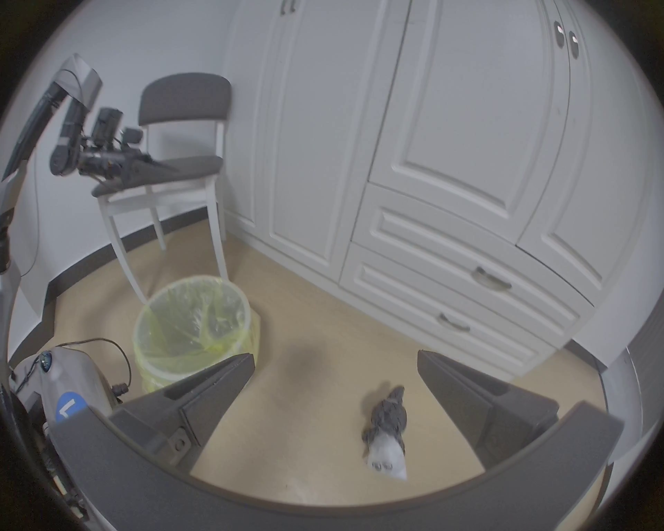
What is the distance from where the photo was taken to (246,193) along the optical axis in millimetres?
688

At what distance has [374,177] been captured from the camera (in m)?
0.416

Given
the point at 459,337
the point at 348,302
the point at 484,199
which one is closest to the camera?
the point at 484,199

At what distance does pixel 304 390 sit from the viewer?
1.342 ft

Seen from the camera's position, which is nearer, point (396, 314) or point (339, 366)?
point (339, 366)

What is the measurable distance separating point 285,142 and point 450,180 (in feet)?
1.597

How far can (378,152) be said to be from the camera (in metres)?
0.382

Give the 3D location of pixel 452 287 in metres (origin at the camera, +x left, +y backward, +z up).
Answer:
(-0.327, -0.430, -0.059)

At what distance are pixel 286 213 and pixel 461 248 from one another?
1.824 feet

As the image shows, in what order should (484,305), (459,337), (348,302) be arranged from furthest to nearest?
1. (348,302)
2. (459,337)
3. (484,305)

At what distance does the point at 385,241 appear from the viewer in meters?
0.481

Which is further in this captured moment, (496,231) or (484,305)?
(484,305)

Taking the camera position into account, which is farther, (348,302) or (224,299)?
(348,302)

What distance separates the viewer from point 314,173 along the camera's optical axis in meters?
0.497

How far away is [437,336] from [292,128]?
813 mm

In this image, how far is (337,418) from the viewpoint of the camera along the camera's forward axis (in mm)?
361

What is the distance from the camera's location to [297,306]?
632mm

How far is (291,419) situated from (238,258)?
26.83 inches

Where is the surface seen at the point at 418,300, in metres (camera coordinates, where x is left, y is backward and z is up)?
(-0.262, -0.506, -0.105)

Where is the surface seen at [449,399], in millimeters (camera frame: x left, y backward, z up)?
(-52, -60, -59)

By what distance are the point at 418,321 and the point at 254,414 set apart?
1.776 feet

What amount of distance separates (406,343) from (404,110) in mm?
690

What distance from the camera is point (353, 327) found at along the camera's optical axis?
1.992 ft
